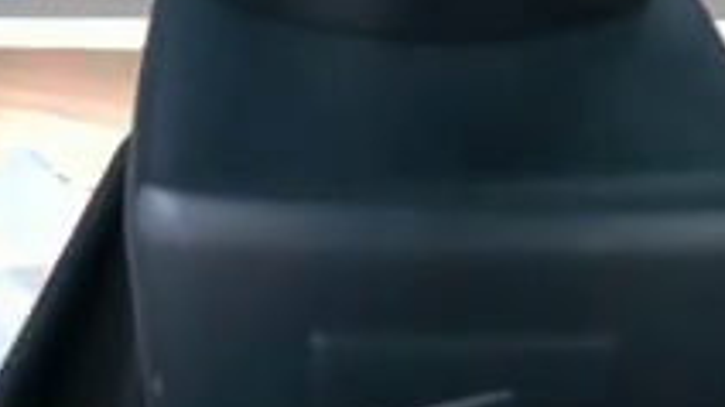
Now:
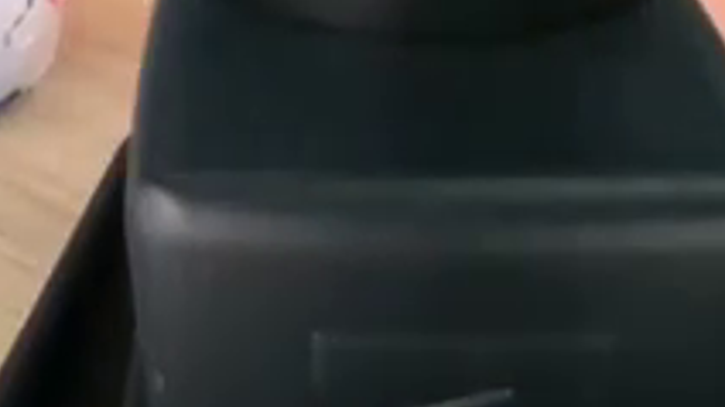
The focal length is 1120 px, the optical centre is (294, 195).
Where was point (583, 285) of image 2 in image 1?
on the gripper
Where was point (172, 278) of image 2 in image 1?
on the gripper
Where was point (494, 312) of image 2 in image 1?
on the gripper
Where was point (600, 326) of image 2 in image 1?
on the gripper
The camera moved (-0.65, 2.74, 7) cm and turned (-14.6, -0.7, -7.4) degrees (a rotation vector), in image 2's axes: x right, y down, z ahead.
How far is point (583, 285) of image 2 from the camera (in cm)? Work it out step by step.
In image 1: it moves with the camera, so can't triangulate
Depth by eye ~ 6.1 cm
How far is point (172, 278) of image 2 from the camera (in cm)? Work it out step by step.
In image 1: it moves with the camera, so can't triangulate
Depth by eye ~ 6.2 cm
